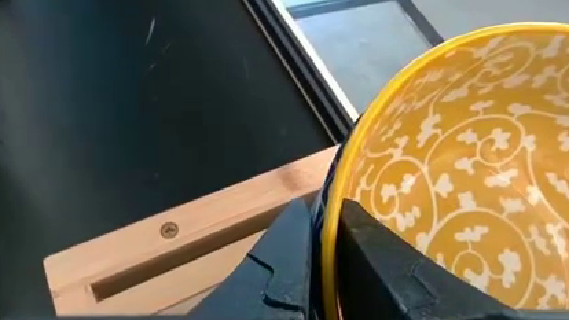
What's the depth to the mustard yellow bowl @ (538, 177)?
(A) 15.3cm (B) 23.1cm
A
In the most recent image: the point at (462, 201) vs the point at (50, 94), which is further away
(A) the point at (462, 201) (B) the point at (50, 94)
B
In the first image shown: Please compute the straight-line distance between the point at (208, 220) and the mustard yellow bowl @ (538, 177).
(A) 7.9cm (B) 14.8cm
B
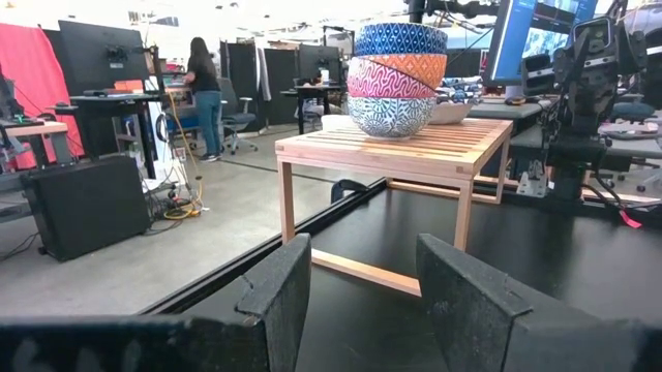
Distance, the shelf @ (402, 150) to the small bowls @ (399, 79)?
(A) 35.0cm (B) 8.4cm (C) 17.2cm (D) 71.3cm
B
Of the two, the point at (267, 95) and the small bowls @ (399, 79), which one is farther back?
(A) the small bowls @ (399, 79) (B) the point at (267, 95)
B
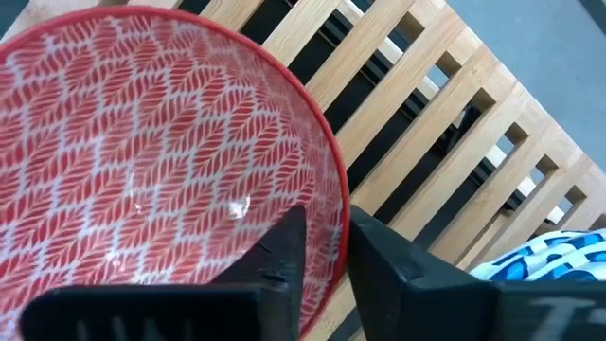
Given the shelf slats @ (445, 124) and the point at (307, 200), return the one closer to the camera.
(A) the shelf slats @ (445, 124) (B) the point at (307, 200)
B
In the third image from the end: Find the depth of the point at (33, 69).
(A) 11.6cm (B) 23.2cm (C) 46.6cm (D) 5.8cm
C
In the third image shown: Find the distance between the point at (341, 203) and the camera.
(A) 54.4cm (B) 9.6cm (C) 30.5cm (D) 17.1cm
B
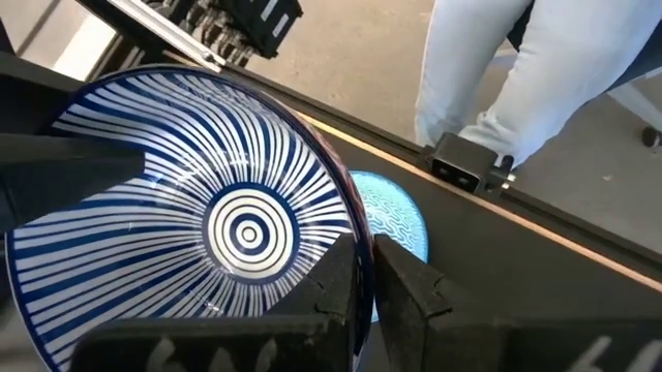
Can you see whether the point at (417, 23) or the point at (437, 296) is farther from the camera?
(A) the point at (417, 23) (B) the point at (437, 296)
A
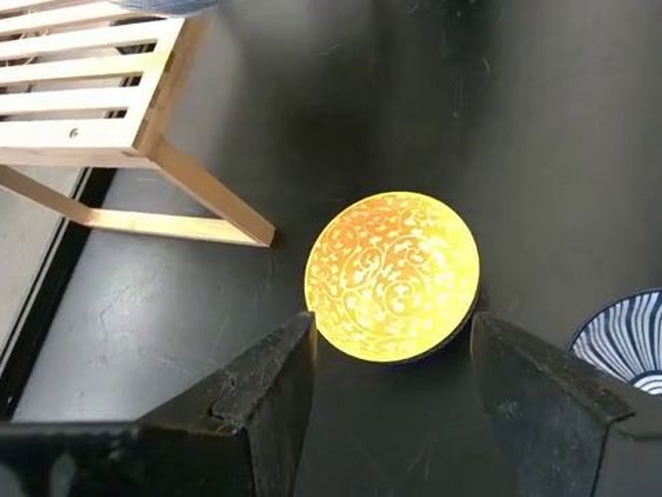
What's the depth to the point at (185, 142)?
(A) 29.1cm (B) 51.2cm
B
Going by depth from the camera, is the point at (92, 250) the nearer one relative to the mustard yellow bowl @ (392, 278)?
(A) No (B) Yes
A
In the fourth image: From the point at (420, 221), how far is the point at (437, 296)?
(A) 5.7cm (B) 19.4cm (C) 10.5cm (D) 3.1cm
B
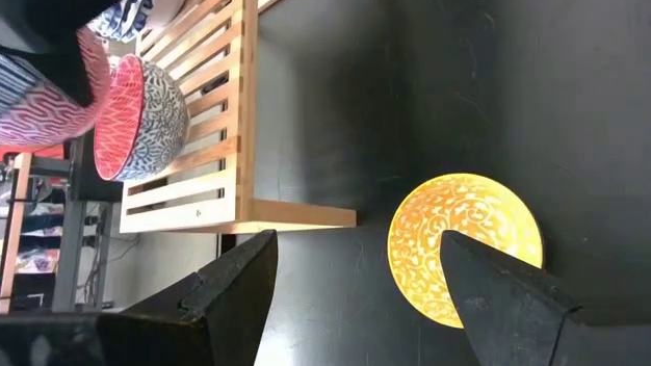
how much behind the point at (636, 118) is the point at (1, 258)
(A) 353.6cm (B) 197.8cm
B
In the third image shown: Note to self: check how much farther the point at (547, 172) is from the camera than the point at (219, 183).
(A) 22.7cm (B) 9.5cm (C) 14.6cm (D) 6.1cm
D
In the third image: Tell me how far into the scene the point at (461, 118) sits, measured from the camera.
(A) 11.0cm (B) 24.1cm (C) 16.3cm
C
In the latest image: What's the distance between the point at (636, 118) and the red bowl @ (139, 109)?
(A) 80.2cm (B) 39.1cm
B
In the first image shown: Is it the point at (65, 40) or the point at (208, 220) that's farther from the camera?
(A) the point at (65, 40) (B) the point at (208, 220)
A
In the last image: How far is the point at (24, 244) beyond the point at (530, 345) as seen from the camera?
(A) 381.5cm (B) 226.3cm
B
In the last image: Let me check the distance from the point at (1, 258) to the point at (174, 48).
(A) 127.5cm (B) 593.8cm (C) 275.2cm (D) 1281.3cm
C
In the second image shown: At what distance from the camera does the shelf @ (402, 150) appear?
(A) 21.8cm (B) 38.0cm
B
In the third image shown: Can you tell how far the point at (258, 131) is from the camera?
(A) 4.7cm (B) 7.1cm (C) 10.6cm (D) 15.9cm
C
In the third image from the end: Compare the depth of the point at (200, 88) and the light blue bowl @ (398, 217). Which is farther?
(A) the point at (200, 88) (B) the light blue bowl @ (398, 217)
B
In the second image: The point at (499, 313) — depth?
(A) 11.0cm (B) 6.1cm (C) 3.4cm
B
